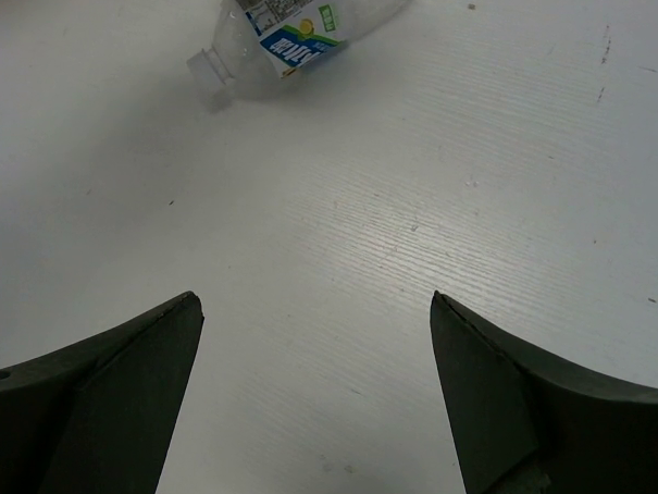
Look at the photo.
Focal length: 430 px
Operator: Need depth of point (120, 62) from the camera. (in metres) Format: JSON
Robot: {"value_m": 0.42}
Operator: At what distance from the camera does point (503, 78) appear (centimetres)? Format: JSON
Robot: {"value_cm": 34}
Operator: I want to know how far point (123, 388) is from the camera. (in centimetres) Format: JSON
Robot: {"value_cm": 10}
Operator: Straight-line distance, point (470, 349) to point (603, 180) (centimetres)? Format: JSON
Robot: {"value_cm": 27}
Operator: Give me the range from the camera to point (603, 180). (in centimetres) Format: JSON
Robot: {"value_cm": 30}
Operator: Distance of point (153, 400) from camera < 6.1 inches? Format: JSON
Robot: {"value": true}
